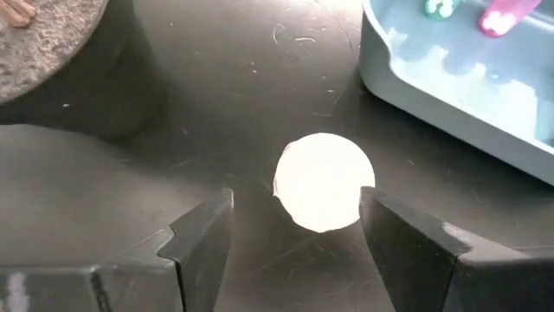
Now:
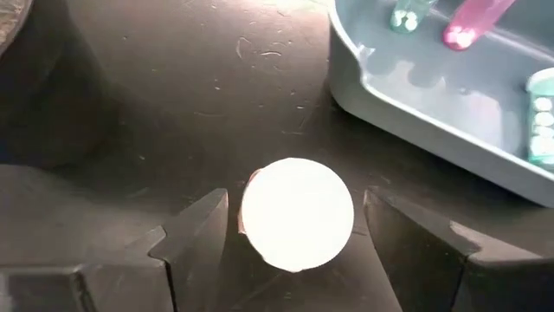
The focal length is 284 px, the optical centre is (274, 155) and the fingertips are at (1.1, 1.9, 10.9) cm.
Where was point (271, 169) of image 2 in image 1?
[302, 141]
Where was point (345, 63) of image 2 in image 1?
[375, 48]
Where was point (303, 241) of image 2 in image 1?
[328, 205]
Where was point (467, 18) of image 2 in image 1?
[507, 3]
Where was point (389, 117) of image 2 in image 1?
[417, 101]
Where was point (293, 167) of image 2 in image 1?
[322, 143]
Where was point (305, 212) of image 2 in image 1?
[331, 179]
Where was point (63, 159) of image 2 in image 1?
[116, 132]
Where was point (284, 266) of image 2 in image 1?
[310, 227]
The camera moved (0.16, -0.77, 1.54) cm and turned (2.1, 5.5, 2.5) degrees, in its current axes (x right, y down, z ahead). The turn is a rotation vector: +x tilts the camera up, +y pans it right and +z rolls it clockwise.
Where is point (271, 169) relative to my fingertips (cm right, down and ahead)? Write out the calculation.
Match in image 1: (302, 141)
Lens distortion: small
Without the rotation = (302, 141) rotated by (-2.1, -5.5, -2.5) degrees = (274, 151)
Parallax in y = 151 − 169 = -18 px
Pixels from centre = 151 − 155 = -4 px
Depth = (focal length × move down − pixels from centre × move ahead) ÷ parallax = (284 × (-0.77) − (-4) × 1.54) ÷ (-18) = (-218.68 − (-6.16)) ÷ (-18) = -212.52 ÷ (-18) = 11.8 cm
Right of the camera = (x − centre x) × depth ÷ focal length = (271 − 274) × 11.8 ÷ 284 = -0.1 cm
Down from the camera = (y − centre y) × depth ÷ focal length = (169 − 155) × 11.8 ÷ 284 = 0.6 cm
Offset = (right, down, depth) − fingertips = (-0.1, 0.6, 11.8) − (1.1, 1.9, 10.9) = (-1.2, -1.3, 0.9) cm
Between the fingers? maybe
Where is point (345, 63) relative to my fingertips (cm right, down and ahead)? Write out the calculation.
Match in image 1: (375, 48)
Lens distortion: small
Without the rotation = (375, 48) rotated by (-2.1, -5.5, -2.5) degrees = (340, 59)
Parallax in x = 340 − 345 = -5 px, too small to triangulate
Estimated depth ≈ 14.0 cm
Right of the camera = (x − centre x) × depth ÷ focal length = (345 − 274) × 14.0 ÷ 284 = 3.5 cm
Down from the camera = (y − centre y) × depth ÷ focal length = (63 − 155) × 14.0 ÷ 284 = -4.5 cm
Offset = (right, down, depth) − fingertips = (3.5, -4.5, 14.0) − (1.1, 1.9, 10.9) = (2.4, -6.4, 3.1) cm
Between the fingers? no
